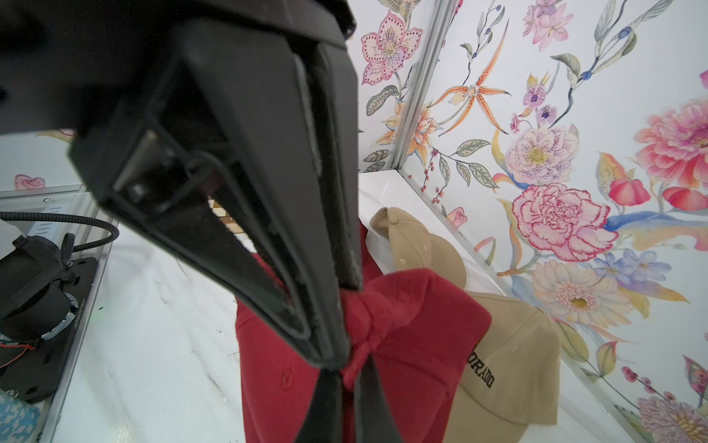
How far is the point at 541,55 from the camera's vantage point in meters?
0.446

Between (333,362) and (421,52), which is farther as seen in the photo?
(421,52)

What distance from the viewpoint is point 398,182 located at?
74.4cm

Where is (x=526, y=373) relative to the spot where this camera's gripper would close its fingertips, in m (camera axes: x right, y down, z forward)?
(0.245, 0.154, 0.241)

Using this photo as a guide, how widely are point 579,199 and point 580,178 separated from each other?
3.3cm

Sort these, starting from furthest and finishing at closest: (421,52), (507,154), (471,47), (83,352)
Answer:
(421,52) > (471,47) > (507,154) > (83,352)

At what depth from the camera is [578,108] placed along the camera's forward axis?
40.9 cm

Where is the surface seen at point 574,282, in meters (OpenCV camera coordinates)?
(0.409, 0.117, 0.442)

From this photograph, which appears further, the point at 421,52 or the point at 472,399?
the point at 421,52

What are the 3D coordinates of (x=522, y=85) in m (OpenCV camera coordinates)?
(0.343, -0.229, 0.480)

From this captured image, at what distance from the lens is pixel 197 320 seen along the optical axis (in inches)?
15.10

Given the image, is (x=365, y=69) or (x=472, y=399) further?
(x=365, y=69)

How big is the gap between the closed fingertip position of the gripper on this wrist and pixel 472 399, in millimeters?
365

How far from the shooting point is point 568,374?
0.413 metres

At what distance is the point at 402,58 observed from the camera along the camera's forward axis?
0.643 m

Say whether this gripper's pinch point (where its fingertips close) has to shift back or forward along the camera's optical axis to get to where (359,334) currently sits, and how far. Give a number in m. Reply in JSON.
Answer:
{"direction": "back", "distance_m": 0.024}

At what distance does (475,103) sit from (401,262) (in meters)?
0.408

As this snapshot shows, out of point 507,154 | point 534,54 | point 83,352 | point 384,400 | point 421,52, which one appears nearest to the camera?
point 384,400

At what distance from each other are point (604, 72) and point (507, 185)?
216 millimetres

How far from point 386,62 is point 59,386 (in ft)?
2.600

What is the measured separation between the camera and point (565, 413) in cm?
37.1

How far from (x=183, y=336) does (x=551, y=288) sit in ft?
2.116

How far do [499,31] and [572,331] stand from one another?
1.831 ft

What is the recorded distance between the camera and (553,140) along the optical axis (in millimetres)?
446

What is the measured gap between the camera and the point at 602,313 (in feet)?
1.354

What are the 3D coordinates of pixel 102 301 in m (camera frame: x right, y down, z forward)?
(-0.374, 0.128, 0.380)

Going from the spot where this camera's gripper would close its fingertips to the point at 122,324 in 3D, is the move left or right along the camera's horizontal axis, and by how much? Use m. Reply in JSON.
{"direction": "left", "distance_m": 0.329}
